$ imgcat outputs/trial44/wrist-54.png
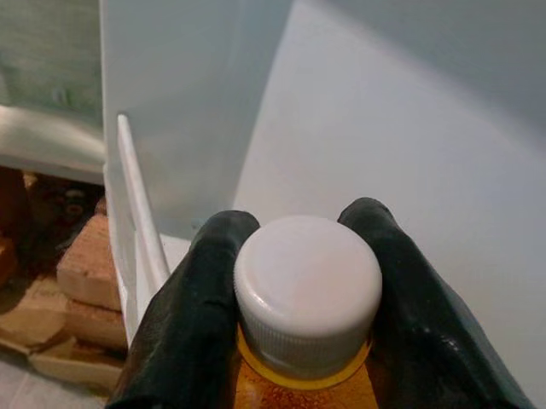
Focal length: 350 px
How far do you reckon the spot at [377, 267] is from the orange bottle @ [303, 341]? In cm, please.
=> roughly 1.9 cm
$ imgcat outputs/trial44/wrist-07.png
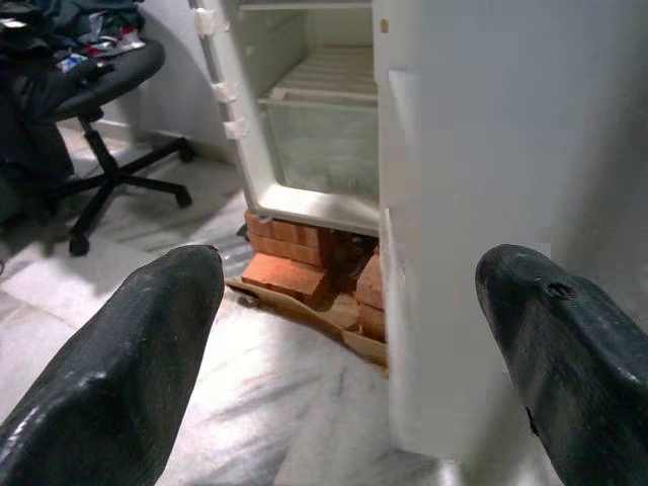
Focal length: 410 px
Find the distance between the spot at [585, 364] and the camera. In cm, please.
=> roughly 6.3 cm
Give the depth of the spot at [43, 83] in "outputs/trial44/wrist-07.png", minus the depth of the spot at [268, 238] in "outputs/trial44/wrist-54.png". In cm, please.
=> 92.1 cm
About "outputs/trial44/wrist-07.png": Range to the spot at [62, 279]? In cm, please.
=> roughly 121.4 cm
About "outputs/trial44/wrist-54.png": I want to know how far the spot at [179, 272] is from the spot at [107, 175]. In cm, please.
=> roughly 26.8 cm
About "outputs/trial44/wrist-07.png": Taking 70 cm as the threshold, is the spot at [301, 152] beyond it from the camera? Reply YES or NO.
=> YES
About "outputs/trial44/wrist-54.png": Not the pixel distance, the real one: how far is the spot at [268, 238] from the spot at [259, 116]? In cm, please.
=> roughly 18.5 cm
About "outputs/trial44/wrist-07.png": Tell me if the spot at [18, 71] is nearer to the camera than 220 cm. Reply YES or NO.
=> YES
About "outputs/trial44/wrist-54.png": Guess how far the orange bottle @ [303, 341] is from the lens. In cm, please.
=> roughly 5.8 cm
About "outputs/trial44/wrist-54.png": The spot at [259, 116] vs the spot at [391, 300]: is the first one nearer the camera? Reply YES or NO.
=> NO
